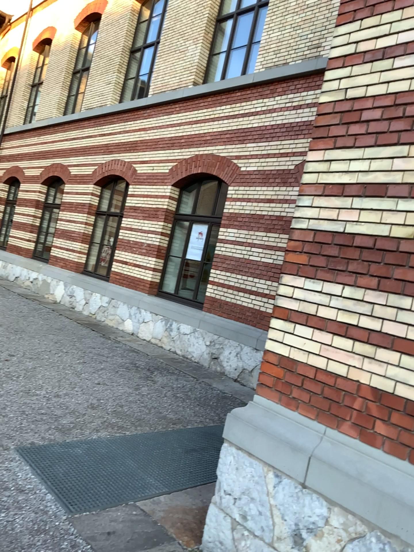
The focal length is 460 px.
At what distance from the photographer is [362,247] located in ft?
8.11

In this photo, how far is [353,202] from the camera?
101 inches

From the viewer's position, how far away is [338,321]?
251 centimetres

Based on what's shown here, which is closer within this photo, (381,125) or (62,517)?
(381,125)

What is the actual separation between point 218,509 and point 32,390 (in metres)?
2.70

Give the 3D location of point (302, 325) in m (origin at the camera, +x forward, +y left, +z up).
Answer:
(2.68, -0.56, -0.33)

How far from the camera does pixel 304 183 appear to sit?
286 cm

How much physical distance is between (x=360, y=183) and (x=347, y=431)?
135 centimetres

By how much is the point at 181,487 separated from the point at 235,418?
110 cm

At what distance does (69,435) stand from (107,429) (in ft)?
1.38

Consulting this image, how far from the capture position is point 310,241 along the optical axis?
2.75 meters

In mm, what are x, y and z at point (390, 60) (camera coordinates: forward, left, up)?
(2529, -1023, 1165)

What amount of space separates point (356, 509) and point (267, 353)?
0.97m

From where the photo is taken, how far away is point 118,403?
15.9 ft

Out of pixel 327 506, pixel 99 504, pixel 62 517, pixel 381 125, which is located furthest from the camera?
pixel 99 504

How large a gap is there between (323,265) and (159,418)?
300 cm

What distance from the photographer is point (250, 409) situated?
9.21 feet

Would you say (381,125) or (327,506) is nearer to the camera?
(327,506)

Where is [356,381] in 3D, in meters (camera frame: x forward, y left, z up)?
(2.39, -0.78, -0.59)

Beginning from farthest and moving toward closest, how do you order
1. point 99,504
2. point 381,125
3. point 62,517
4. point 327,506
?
point 99,504 > point 62,517 > point 381,125 > point 327,506

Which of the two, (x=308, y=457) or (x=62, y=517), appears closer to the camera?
(x=308, y=457)

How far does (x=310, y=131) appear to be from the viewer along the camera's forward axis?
2.88 metres

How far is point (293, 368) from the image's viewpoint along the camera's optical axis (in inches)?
106
